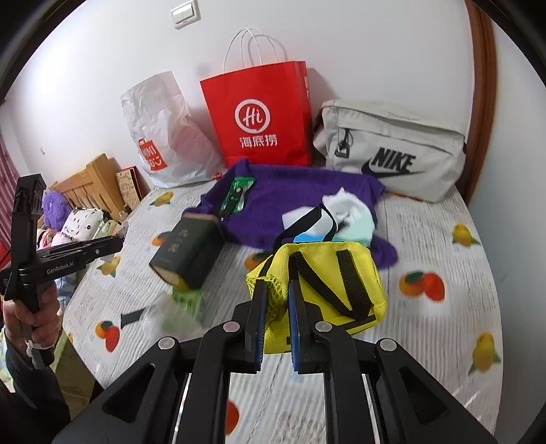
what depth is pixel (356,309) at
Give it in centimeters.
13.2 cm.
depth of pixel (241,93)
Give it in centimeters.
38.6 cm.
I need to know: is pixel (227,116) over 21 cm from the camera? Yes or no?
Yes.
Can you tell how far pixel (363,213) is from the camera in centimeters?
30.5 cm.
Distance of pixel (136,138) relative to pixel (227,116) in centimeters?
25.7 cm.
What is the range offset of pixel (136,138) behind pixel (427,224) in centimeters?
9.2 cm.
